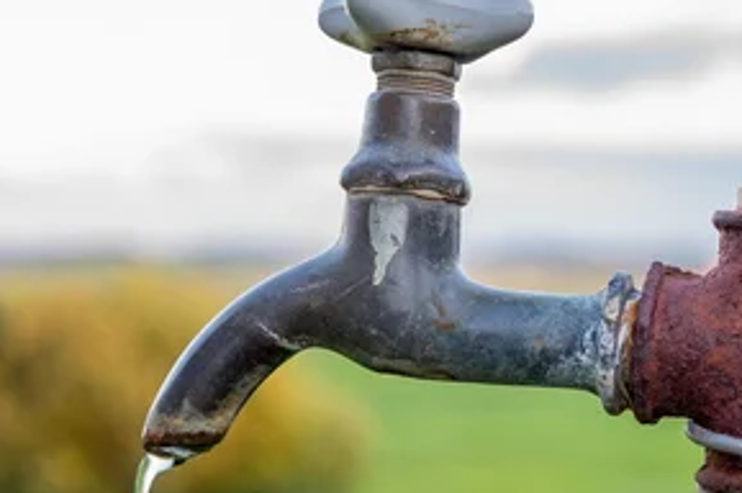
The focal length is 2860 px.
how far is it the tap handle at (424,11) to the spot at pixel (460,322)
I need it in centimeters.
~6.6 cm
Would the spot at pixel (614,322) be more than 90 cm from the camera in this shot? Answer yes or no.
no
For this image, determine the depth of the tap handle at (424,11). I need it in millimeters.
~589 mm
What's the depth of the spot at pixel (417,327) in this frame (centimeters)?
~60.4 cm
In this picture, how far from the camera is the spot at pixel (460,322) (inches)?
~23.7 in
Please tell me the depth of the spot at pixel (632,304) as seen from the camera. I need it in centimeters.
~59.0 cm
